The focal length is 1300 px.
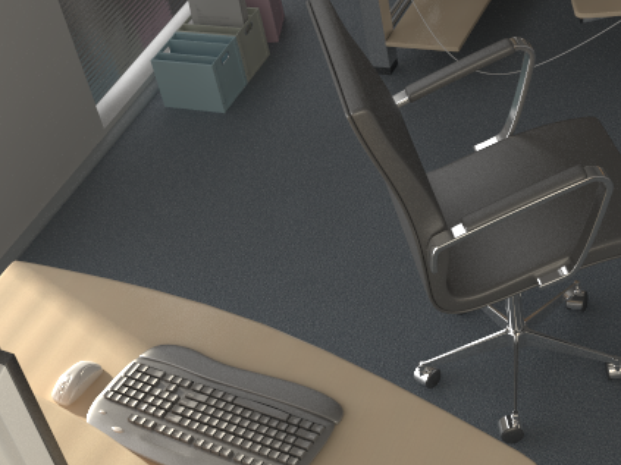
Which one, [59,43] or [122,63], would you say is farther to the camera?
[122,63]

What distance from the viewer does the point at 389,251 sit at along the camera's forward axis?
12.6 feet

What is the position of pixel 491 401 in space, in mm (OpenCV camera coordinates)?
(461, 431, 3303)

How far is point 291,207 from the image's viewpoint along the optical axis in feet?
13.4

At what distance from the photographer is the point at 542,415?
323cm

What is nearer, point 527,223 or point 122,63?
point 527,223

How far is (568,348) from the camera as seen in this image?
129 inches

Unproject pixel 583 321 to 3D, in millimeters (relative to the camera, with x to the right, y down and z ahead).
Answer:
(727, 239, 3459)

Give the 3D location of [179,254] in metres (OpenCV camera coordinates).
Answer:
(-0.40, 0.07, 4.00)

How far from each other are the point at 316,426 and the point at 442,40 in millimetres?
2334

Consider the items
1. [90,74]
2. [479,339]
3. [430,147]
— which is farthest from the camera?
[90,74]

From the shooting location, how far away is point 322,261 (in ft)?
12.6

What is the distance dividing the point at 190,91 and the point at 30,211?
0.73 m

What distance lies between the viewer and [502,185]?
3.12 meters

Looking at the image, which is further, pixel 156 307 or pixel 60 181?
pixel 60 181

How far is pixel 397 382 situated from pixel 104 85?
1785 mm

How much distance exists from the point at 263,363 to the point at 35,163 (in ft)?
6.36

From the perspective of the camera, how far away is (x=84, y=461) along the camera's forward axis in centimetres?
218

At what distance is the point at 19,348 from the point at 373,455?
0.83 metres

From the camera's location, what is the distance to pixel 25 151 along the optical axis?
4161 millimetres

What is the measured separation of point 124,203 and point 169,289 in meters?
0.50

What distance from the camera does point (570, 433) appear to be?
10.4 feet

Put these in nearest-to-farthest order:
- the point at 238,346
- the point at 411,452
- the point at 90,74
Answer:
the point at 411,452 → the point at 238,346 → the point at 90,74
